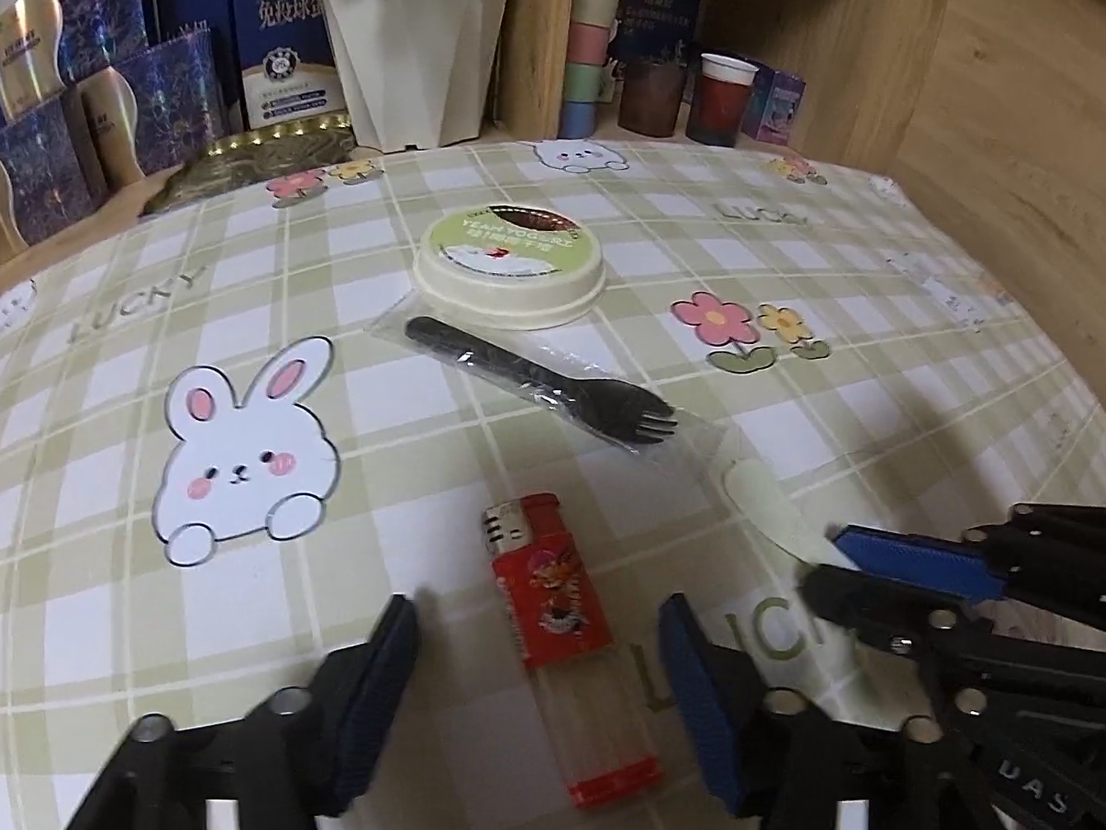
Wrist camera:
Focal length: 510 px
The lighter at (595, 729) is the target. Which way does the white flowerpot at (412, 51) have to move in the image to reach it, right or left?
Right.
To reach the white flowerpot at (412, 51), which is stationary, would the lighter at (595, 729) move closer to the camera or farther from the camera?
Farther.
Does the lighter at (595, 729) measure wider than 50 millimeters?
No.
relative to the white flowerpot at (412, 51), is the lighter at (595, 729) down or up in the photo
Down.
